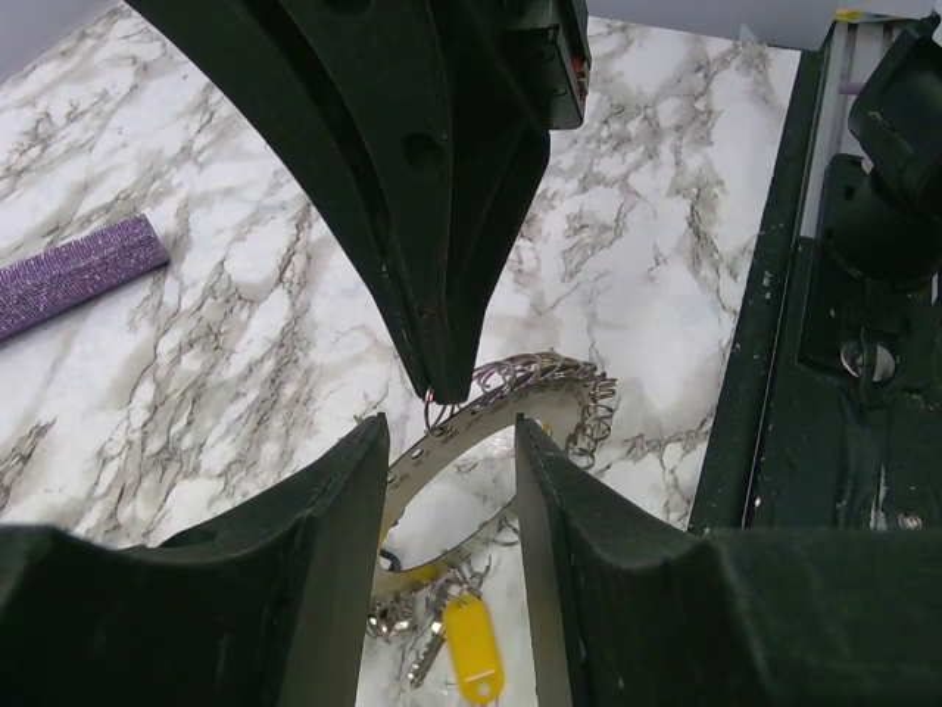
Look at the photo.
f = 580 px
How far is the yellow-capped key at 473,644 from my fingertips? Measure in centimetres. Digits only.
17.3

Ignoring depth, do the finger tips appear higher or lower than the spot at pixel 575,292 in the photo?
lower

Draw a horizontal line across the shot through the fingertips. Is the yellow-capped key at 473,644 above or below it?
below

